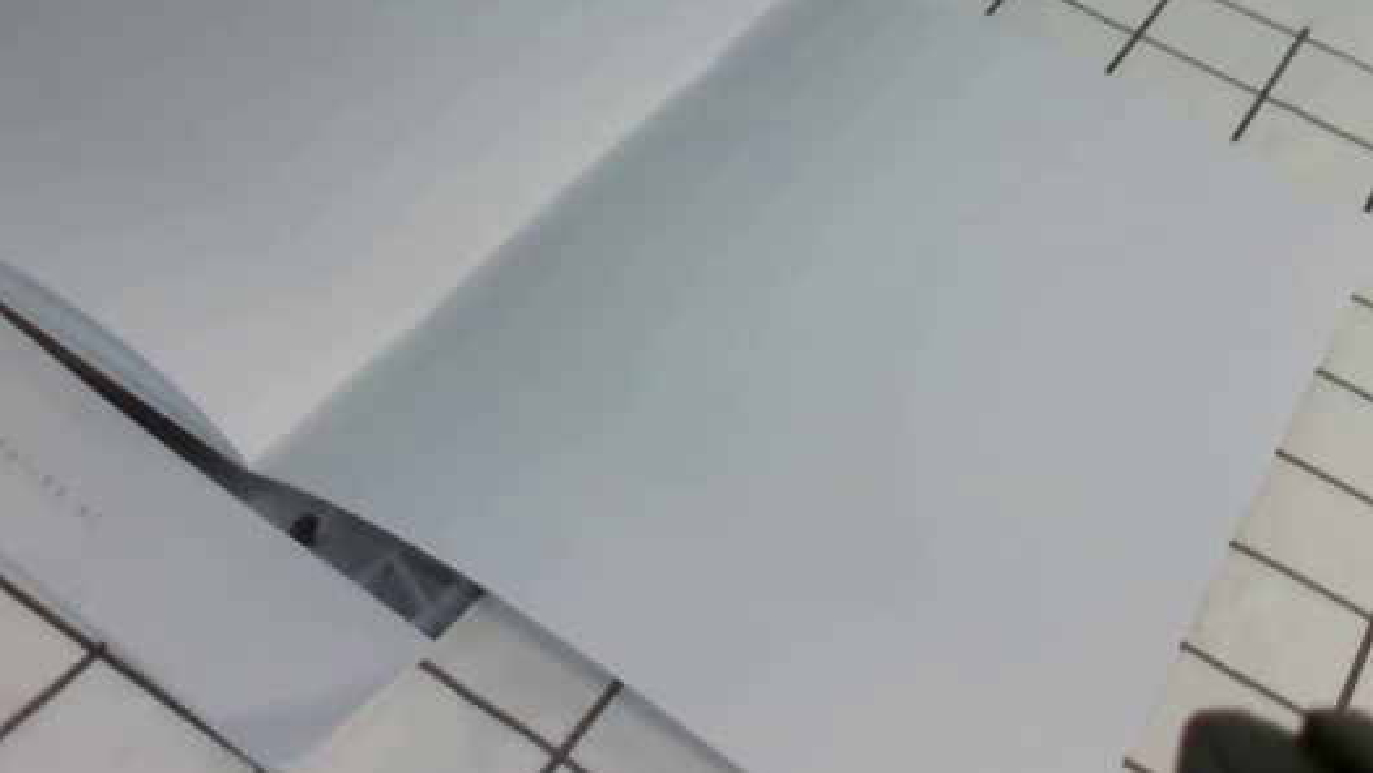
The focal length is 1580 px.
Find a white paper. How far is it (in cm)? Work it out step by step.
Location: (865, 416)
Opposite edges: (575, 187), (1199, 597)
Size in pixels = sqrt((1199 - 575)^2 + (597 - 187)^2) = 747 px
Actual size: about 21.0 cm
Distance from the camera = focal length * actual size / size in pixels = 1580 * 21.0 / 747 = 44.4 cm
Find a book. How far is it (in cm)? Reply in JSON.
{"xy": [789, 330], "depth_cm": 44.2}
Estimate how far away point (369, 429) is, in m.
0.40
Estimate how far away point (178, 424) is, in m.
0.40
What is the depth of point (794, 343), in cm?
44.0
